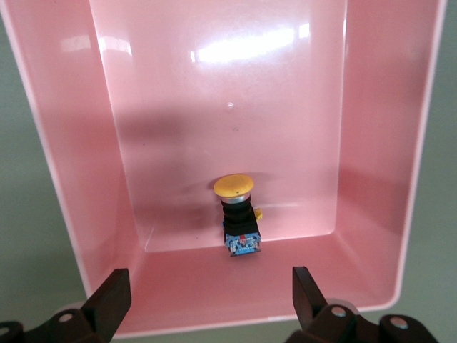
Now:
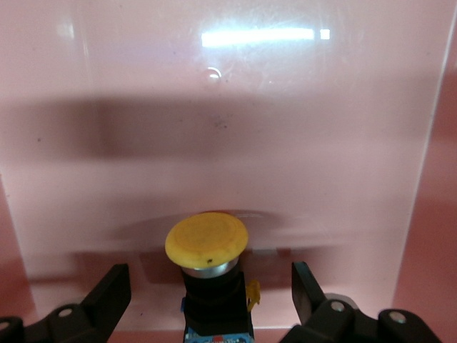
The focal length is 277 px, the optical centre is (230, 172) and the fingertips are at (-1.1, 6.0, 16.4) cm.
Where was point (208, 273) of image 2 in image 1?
[236, 200]
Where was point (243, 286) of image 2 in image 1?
[252, 209]
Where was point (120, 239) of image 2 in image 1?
[185, 194]
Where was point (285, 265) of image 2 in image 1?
[274, 202]
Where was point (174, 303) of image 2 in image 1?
[216, 229]
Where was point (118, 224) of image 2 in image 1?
[184, 185]
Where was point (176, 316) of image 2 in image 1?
[217, 237]
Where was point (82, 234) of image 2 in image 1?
[165, 191]
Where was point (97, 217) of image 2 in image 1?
[173, 182]
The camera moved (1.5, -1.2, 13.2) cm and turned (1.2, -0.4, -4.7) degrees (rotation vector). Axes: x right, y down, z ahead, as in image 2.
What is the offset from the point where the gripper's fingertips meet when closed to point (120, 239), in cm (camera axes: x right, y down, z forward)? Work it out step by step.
Match in image 1: (185, 194)
Lens distortion: small
Corrected for the turn = (185, 194) rotated by (-1.2, 0.4, 4.7) degrees = (185, 196)
Disparity in x = 185 - 120 = 65 px
Pixels from centre = 185 - 230 = -45 px
Depth = (focal length * move right - pixels from centre * move ahead) / disparity = (277 * 1.5 - (-45) * 13.2) / 65 = (415.5 - (-594)) / 65 = 1009.5 / 65 = 15.5 cm
Right of the camera = (x - centre x) * depth / focal length = (120 - 230) * 15.5 / 277 = -6.2 cm
Down from the camera = (y - centre y) * depth / focal length = (239 - 172) * 15.5 / 277 = 3.7 cm
Offset = (right, down, depth) - fingertips = (-6.2, 3.7, 15.5) - (-1.1, 6.0, 16.4) = (-5.1, -2.3, -0.9) cm
Between the fingers? no
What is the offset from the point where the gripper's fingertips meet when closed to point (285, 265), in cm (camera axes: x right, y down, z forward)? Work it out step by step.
Match in image 1: (274, 202)
Lens distortion: small
Corrected for the turn = (274, 202) rotated by (-1.2, 0.4, 4.7) degrees = (273, 212)
Disparity in y = 212 - 265 = -53 px
Pixels from centre = 212 - 172 = 40 px
Depth = (focal length * move down - pixels from centre * move ahead) / disparity = (277 * (-1.2) - 40 * 13.2) / (-53) = (-332.4 - 528) / (-53) = -860.4 / (-53) = 16.2 cm
Right of the camera = (x - centre x) * depth / focal length = (285 - 230) * 16.2 / 277 = 3.2 cm
Down from the camera = (y - centre y) * depth / focal length = (265 - 172) * 16.2 / 277 = 5.4 cm
Offset = (right, down, depth) - fingertips = (3.2, 5.4, 16.2) - (-1.1, 6.0, 16.4) = (4.3, -0.6, -0.2) cm
Between the fingers? maybe
